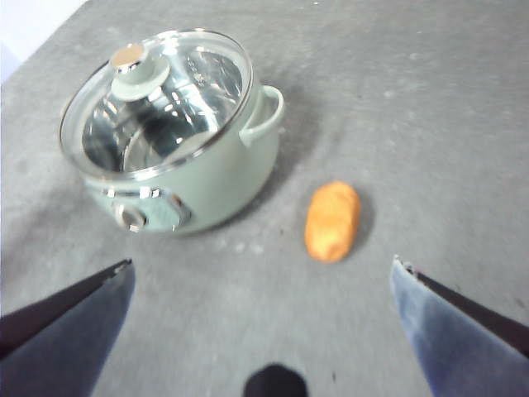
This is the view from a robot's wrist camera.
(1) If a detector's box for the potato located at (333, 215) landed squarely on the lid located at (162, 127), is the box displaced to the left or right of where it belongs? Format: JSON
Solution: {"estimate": "left"}
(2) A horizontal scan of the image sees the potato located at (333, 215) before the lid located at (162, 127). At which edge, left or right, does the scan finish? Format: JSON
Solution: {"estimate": "left"}
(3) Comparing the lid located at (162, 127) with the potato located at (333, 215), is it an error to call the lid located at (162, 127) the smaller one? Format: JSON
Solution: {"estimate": "yes"}
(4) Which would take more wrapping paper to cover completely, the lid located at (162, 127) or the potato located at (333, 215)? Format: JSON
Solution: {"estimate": "the lid"}
